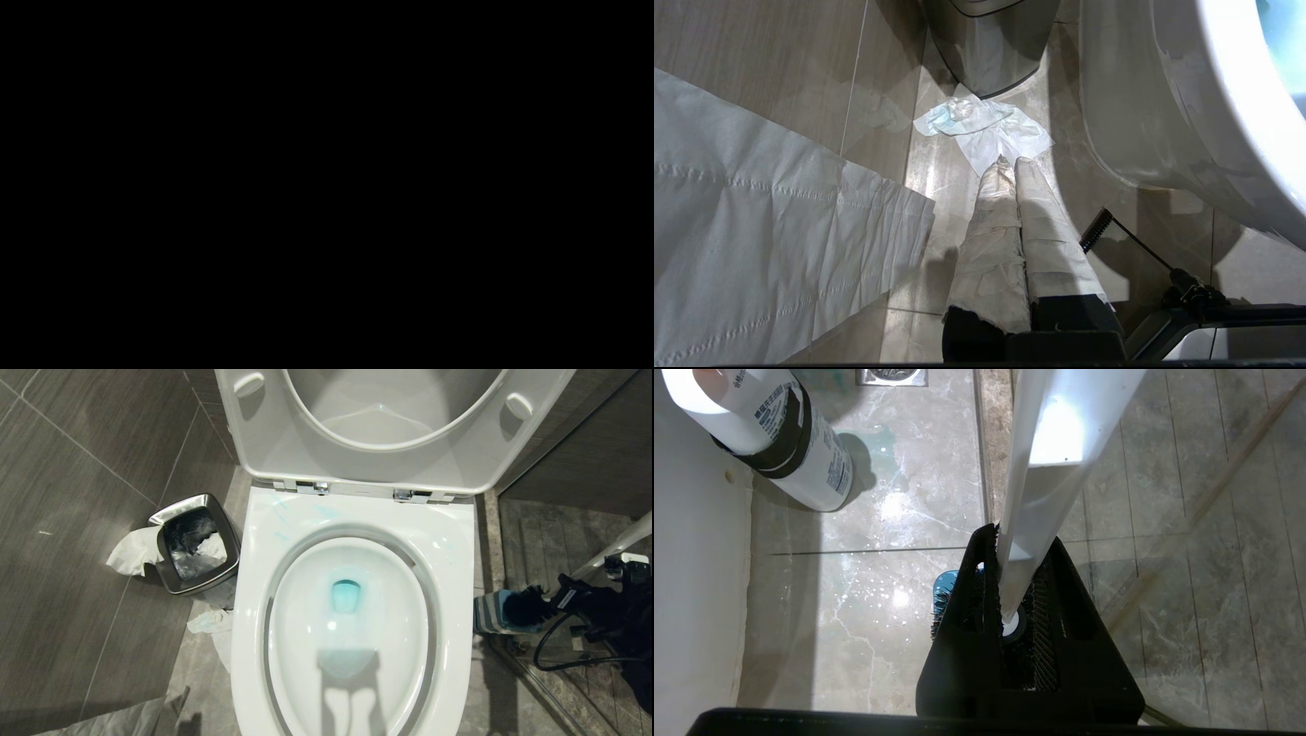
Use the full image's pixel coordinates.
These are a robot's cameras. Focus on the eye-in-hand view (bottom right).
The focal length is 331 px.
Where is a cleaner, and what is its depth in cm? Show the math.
Pixel: (776, 435)
Edges: (733, 455), (802, 386)
Span in pixels = √((802 - 733)² + (455 - 386)²) = 98 px
True span ≈ 8.3 cm
Depth = focal length · true span / span in pixels = 331 · 8.3 / 98 = 28.0 cm
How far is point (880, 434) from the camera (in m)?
0.452
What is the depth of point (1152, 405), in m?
0.482
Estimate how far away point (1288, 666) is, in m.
0.450
